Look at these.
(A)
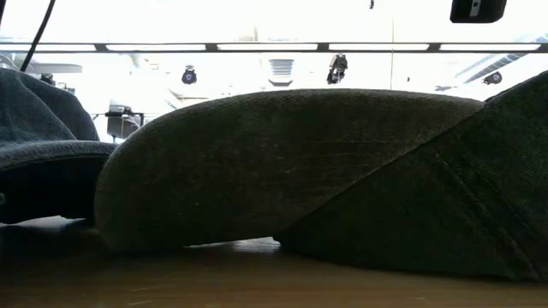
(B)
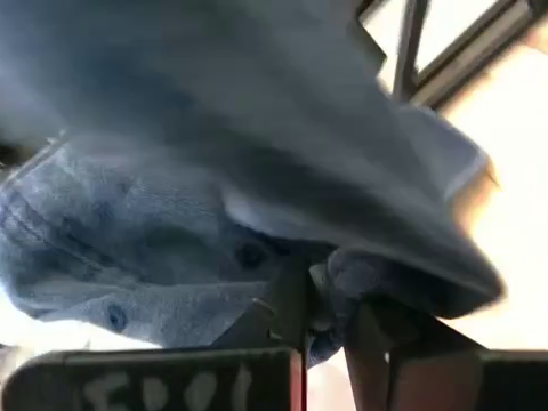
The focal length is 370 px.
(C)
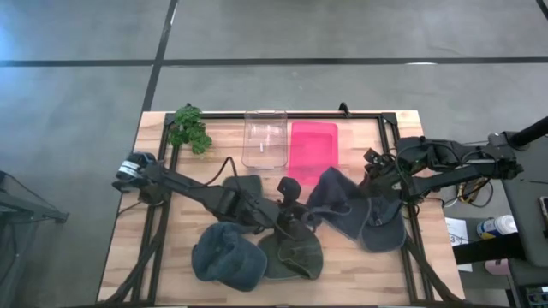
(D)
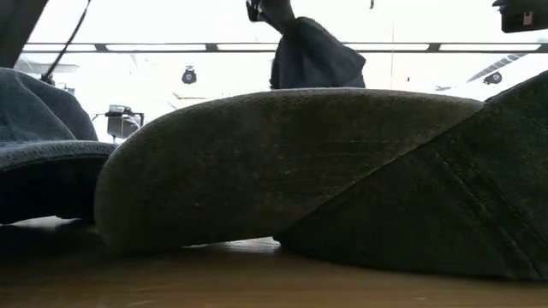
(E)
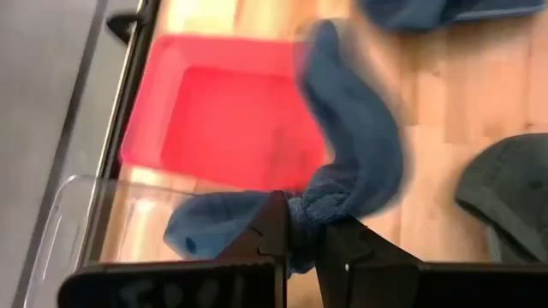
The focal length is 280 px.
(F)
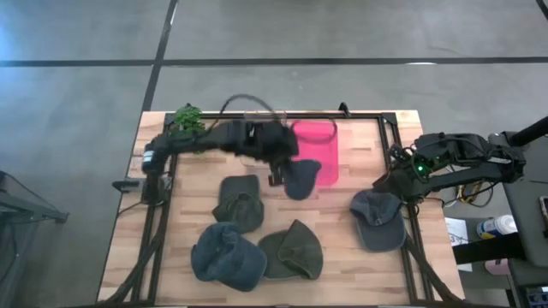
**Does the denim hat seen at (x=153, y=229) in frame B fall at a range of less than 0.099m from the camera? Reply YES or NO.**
NO.

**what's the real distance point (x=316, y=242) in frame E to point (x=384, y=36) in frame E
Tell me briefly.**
It comes to 0.383m.

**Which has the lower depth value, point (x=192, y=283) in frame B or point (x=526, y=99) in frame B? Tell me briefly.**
The nearer one is point (x=192, y=283) in frame B.

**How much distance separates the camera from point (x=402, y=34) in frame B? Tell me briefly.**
I'd say 0.414m.

